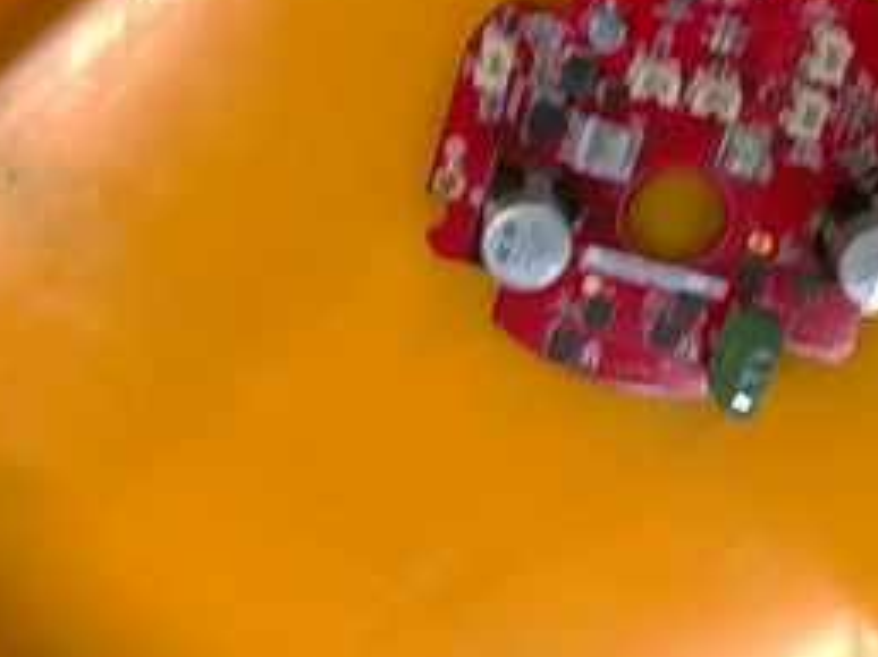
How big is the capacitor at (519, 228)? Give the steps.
Real size ≈ 1.8 cm
Opposite edges: (501, 195), (551, 284)
Size in the image = √((551 − 501)² + (284 − 195)²) = 102 px
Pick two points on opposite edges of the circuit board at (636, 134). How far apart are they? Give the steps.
Real size ≈ 7.4 cm
Opposite edges: (466, 49), (828, 230)
Size in the image = √((828 − 466)² + (230 − 49)²) = 405 px
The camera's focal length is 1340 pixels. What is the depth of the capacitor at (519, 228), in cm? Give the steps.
Distance from the camera = focal length × real size / size in the image = 1340 × 1.8 / 102 = 23.6 cm
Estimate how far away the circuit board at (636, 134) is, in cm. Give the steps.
Distance from the camera = focal length × real size / size in the image = 1340 × 7.4 / 405 = 24.5 cm
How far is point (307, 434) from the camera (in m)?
0.26
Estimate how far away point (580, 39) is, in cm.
23.3
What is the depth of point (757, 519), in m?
0.27
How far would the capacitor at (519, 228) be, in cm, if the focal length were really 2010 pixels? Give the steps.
Distance from the camera = focal length × real size / size in the image = 2010 × 1.8 / 102 = 35.5 cm
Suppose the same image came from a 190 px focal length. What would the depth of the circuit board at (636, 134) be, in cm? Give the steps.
Distance from the camera = focal length × real size / size in the image = 190 × 7.4 / 405 = 3.5 cm
